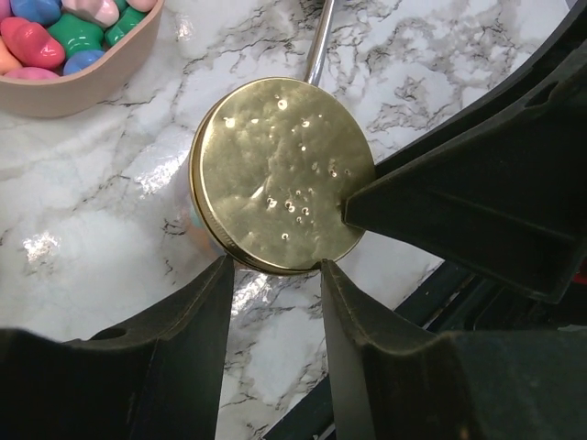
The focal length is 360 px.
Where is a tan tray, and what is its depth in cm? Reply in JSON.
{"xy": [66, 95], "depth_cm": 14.7}
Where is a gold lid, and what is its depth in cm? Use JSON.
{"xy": [280, 155], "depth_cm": 14.7}
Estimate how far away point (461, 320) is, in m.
0.271
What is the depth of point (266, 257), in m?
0.138
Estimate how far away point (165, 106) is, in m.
0.194
